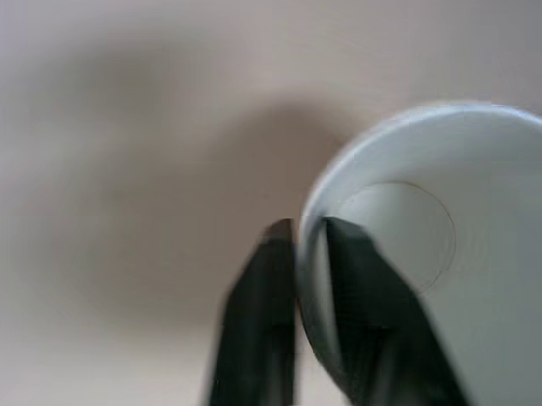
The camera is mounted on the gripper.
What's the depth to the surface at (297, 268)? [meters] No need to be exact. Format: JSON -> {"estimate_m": 0.08}
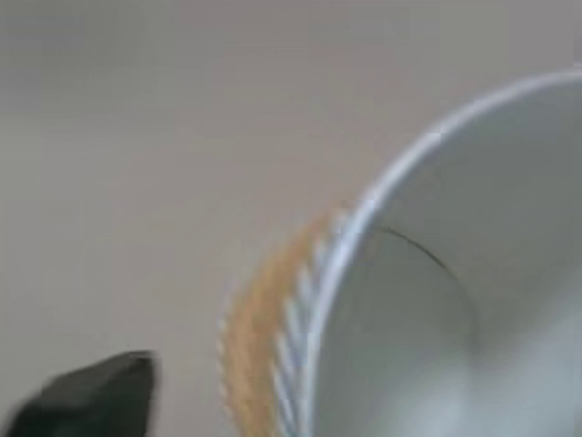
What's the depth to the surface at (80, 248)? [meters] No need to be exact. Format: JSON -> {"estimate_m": 0.16}
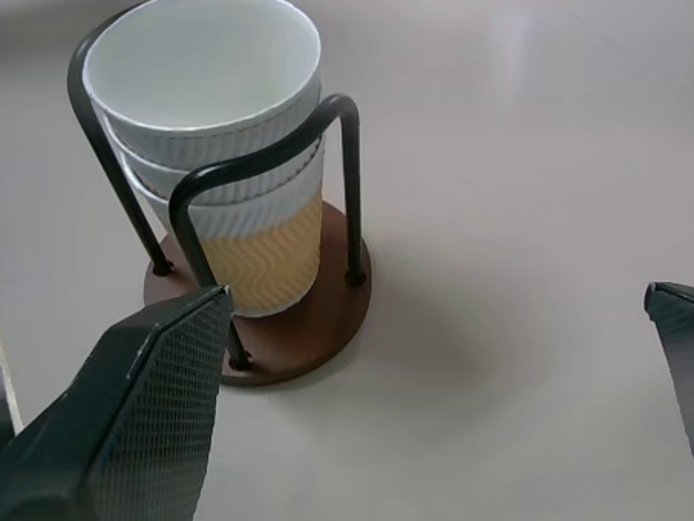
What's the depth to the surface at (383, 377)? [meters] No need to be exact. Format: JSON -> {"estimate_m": 0.26}
